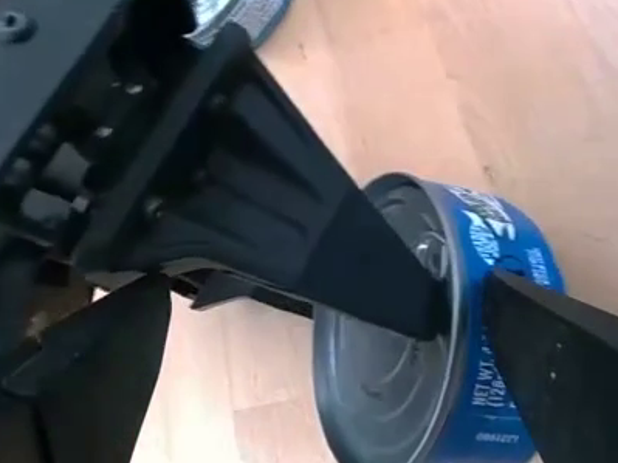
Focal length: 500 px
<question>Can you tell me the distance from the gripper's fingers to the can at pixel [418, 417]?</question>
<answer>4.3 cm</answer>
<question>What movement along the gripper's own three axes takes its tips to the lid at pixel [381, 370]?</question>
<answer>1.8 cm right, 3.5 cm down and 1.9 cm forward</answer>
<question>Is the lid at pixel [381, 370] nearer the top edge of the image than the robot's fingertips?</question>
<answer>no</answer>
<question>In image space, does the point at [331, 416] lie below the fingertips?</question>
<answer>yes</answer>
